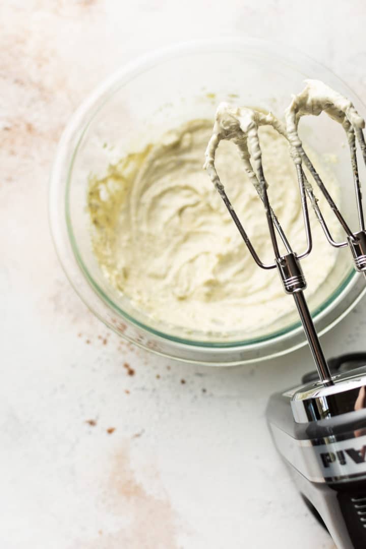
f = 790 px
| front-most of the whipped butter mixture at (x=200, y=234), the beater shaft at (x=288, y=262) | The beater shaft |
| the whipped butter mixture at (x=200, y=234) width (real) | 157 millimeters |
